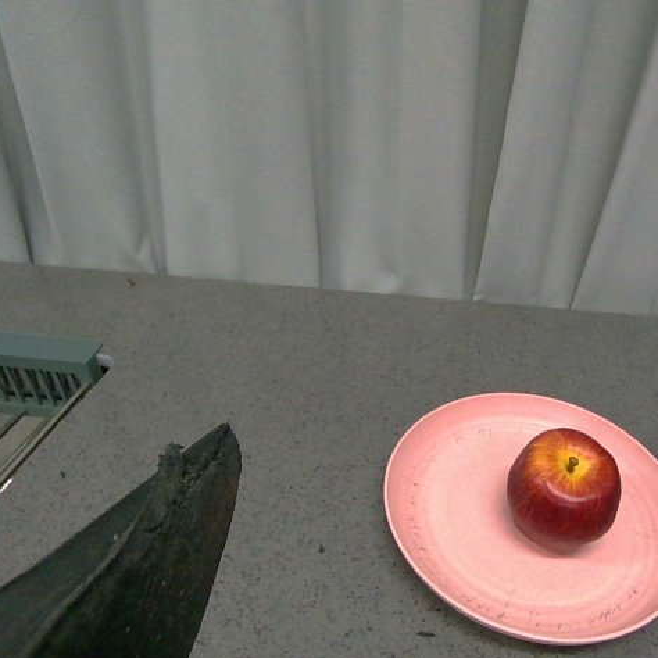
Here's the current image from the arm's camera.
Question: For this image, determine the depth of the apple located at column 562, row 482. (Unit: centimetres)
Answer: Approximately 37.1 cm.

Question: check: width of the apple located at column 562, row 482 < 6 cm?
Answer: Nope

